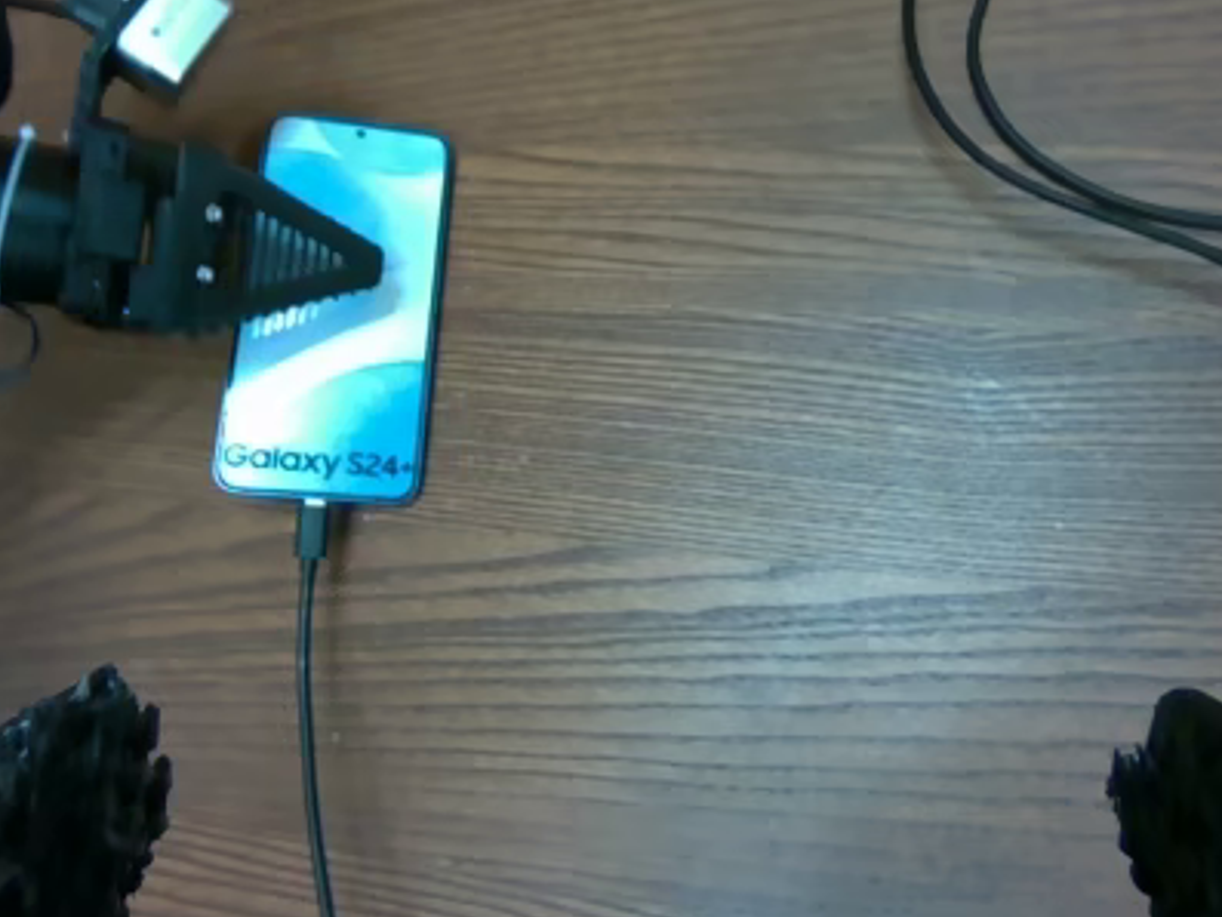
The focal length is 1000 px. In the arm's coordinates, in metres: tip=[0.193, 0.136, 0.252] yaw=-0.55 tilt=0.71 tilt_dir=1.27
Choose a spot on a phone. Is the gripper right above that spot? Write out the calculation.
Phone: at (324, 407)
Going straight down, the gripper lands at: (824, 661)
Offset right in the image ≈ -0.189 m
Offset up in the image ≈ 0.094 m
Image right, in the arm's axes = (cos(yaw), sin(yaw)) = (cos(-0.55), sin(-0.55)) = (0.853, -0.523)
Image up, in the arm's axes = (-sin(yaw), cos(yaw)) = (0.523, 0.853)
Move = offset right · image right + offset up · image up = -0.189 · (0.853, -0.523) + 0.094 · (0.523, 0.853) = (-0.112, 0.179) m
Target = tip + move = (0.193, 0.136) + (-0.112, 0.179) = (0.081, 0.315) m
Length of the move = √((-0.112)² + 0.179²) = 0.211 m
Lined up (within 0.02 m)? 0.211 ≥ 0.02, so no
